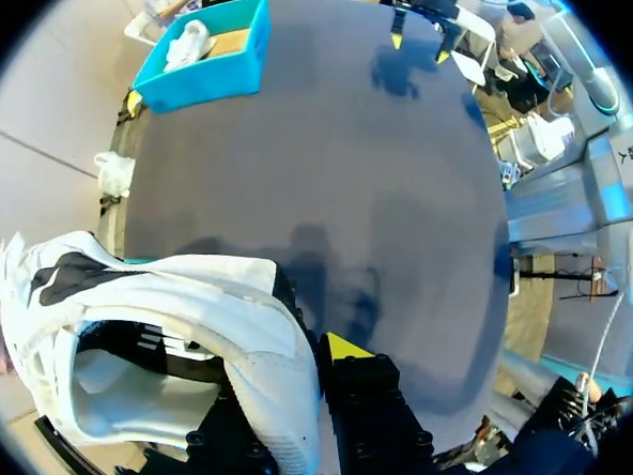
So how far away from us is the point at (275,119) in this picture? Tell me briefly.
0.447 meters or so.
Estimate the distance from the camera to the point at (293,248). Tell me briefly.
Its depth is about 0.418 meters.
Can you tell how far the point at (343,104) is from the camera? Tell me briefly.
That's 0.457 meters.
